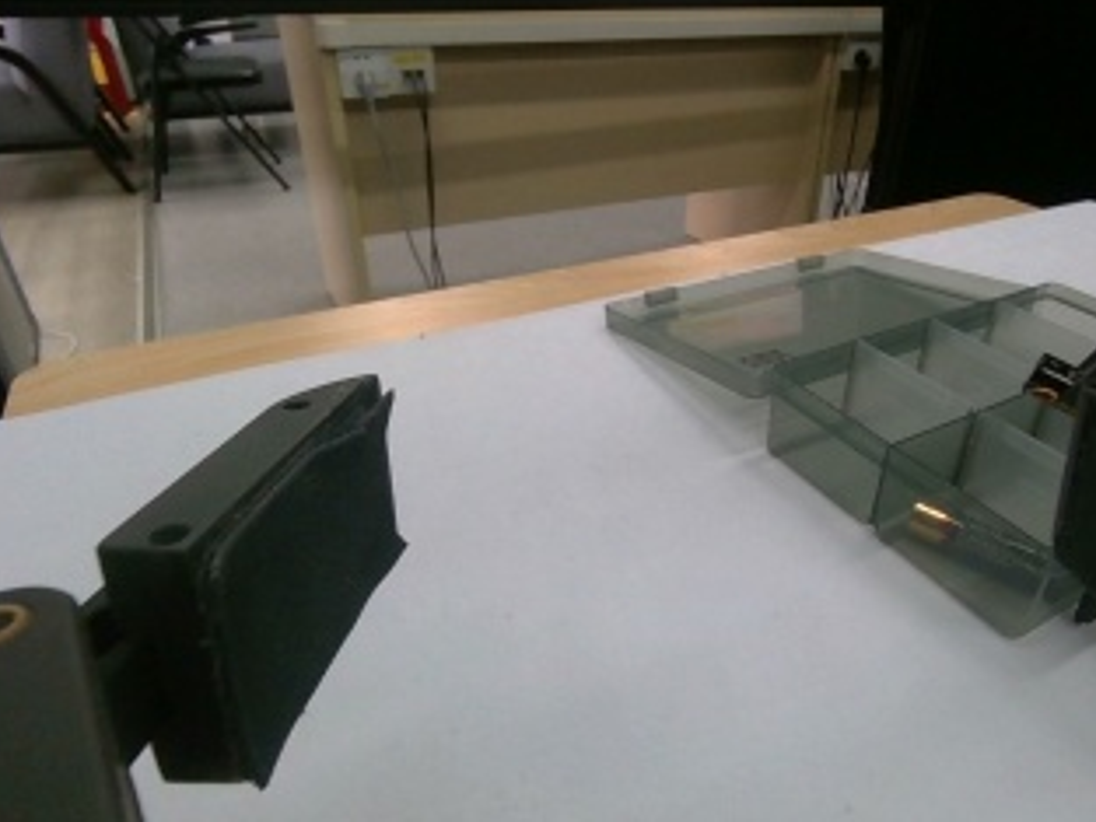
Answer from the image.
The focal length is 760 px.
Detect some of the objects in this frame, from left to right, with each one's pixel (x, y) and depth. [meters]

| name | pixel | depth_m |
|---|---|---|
| black office chair | [183, 75] | 3.061 |
| white wall socket | [362, 71] | 1.443 |
| white wall socket | [870, 50] | 1.859 |
| small copper metal part | [933, 526] | 0.263 |

